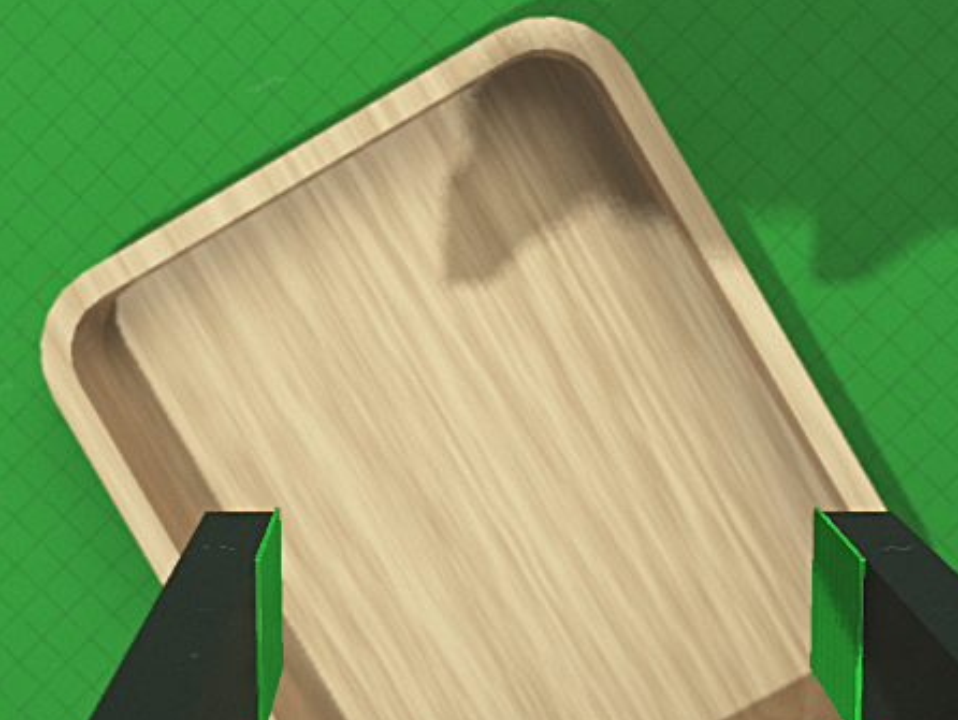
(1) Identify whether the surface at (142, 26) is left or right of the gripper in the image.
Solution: Left.
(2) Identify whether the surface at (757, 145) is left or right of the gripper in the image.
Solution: Right.
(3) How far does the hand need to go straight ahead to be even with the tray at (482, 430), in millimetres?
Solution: 133 mm.
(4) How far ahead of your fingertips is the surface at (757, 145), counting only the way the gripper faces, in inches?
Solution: 5.4 in.
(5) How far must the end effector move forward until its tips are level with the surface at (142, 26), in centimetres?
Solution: 14.4 cm.
